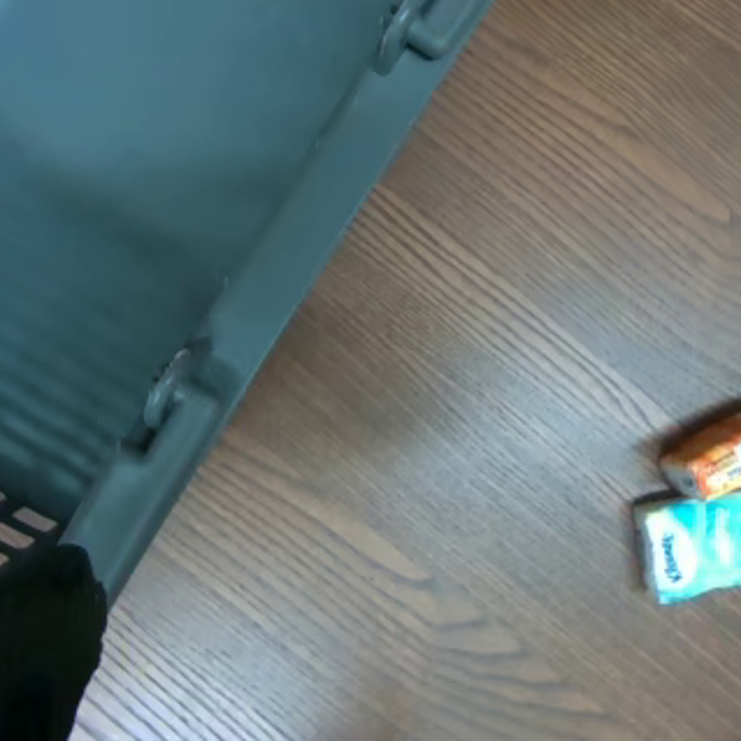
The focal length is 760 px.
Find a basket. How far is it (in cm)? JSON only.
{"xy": [80, 101], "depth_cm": 40.7}
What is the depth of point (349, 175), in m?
0.174
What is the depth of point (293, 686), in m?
0.430
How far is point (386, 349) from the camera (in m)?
0.442
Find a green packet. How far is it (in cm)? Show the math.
Pixel: (709, 535)
Edges: (701, 501), (717, 588)
Size in the image = sqrt((717 - 701)^2 + (588 - 501)^2) = 88 px
Physical size ≈ 4.9 cm
Depth = focal length * physical size / size in the image = 760 * 4.9 / 88 = 42.3 cm
